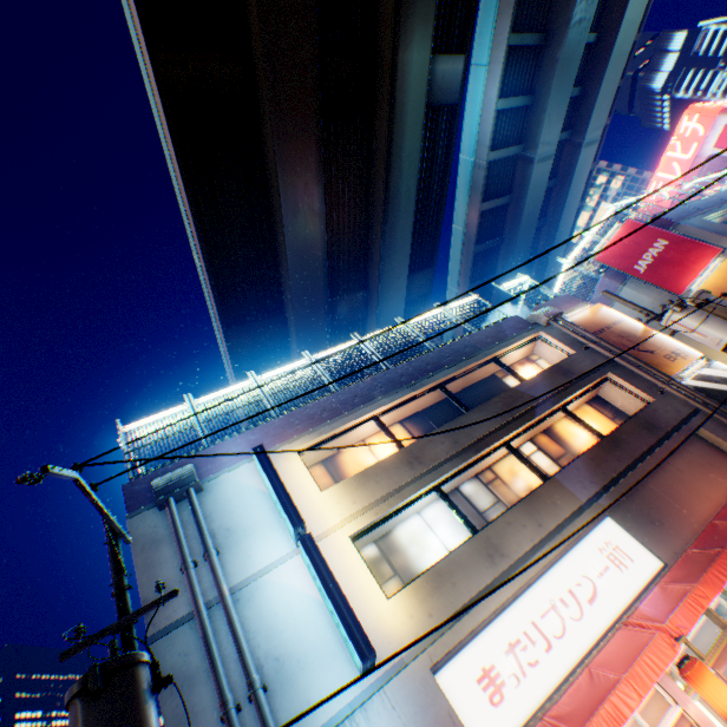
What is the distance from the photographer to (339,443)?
40.0 ft

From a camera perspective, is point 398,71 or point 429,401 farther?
point 398,71

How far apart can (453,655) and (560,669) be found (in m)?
2.08

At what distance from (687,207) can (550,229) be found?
1457cm

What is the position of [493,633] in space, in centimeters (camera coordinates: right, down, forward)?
(272, 563, 795)

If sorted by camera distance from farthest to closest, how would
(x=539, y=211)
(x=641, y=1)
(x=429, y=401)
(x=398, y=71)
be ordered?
1. (x=539, y=211)
2. (x=641, y=1)
3. (x=398, y=71)
4. (x=429, y=401)

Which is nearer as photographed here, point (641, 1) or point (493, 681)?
point (493, 681)

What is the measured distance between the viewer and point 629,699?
6.28 meters

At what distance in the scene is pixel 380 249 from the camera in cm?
2536

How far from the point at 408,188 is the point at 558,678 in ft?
77.9

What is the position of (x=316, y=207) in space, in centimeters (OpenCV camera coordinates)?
(-262, -877, 2105)

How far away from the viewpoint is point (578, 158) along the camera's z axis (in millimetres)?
29629

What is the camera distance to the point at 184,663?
7.27 metres

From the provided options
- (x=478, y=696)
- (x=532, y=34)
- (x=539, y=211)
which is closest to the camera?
(x=478, y=696)

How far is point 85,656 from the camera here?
59.2m

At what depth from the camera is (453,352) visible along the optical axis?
14655 mm

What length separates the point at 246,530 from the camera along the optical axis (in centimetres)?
921

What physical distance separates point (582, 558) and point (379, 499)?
5033 mm

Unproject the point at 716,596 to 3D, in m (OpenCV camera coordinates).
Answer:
(8.90, 5.87, 9.58)

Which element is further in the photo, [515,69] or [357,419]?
[515,69]

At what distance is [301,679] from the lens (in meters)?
7.14

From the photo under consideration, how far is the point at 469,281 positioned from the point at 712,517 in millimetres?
26177

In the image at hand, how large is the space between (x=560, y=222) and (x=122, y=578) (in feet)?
124
